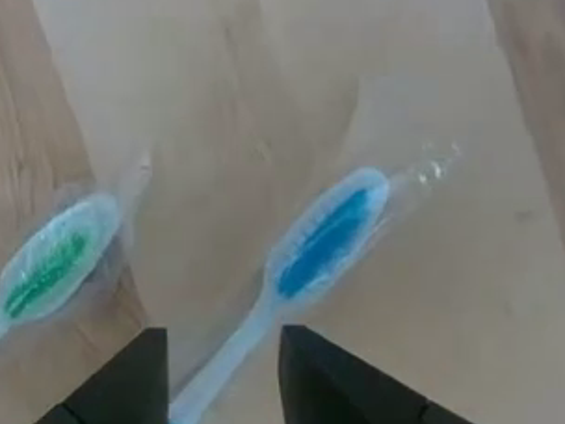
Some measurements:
Tell me if the green toothbrush near (41, 279) is nearer to the camera than 7 cm.
No
what depth is the point at (370, 34) at
Use cm. No need to be exact.
13
Pick the nearer of the point at (287, 393) and the point at (318, 8).
point at (287, 393)
Tell me how far into the scene the point at (149, 251) sits, measured from the camera. Use cm. No need to be exact.
12
How much distance separates the camera from the blue toothbrush near (316, 255)? Use cm. No need to be exact.
12
Camera distance of the point at (333, 304)? Use cm. No need to be exact.
13
